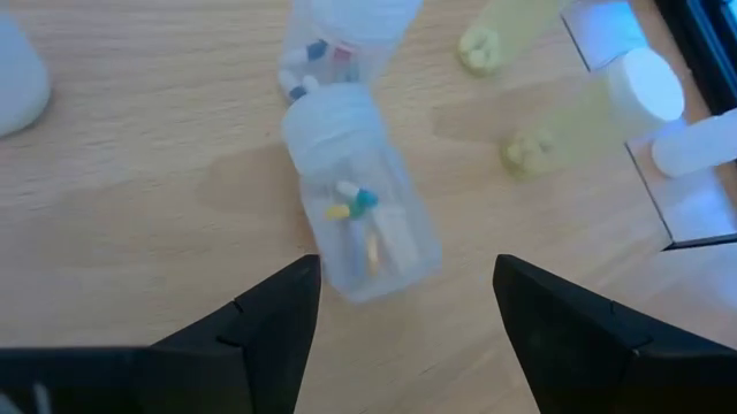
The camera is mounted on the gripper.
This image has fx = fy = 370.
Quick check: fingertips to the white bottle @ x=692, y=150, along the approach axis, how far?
I'd say 171mm.
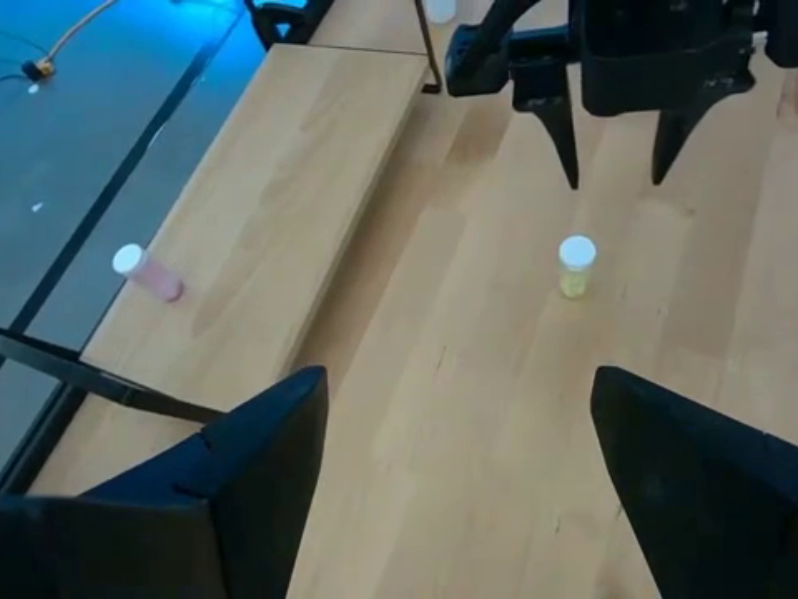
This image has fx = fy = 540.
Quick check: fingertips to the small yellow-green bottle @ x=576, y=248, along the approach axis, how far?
I'd say 302mm.
